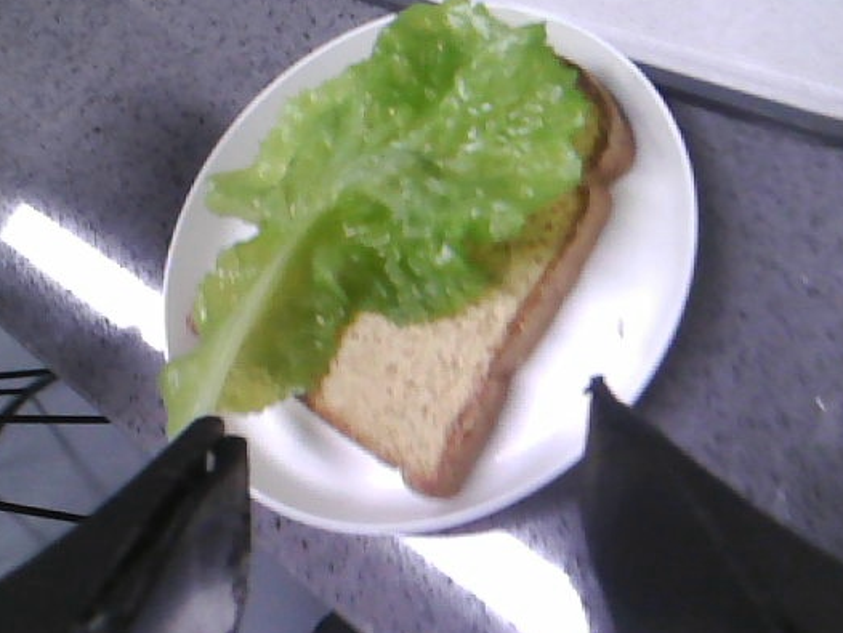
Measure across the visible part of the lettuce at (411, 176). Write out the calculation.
Real size ≈ 14.8 cm
Edge pixels: (162, 372), (560, 60)
Size in the image = sqrt((560 - 162)^2 + (372 - 60)^2) = 506 px
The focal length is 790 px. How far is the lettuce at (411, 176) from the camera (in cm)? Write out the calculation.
Depth = focal length * real size / size in the image = 790 * 14.8 / 506 = 23.1 cm
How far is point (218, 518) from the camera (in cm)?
10.0
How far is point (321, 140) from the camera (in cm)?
26.2
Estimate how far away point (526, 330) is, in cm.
22.9
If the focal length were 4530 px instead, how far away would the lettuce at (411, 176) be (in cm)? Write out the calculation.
Depth = focal length * real size / size in the image = 4530 * 14.8 / 506 = 132.5 cm
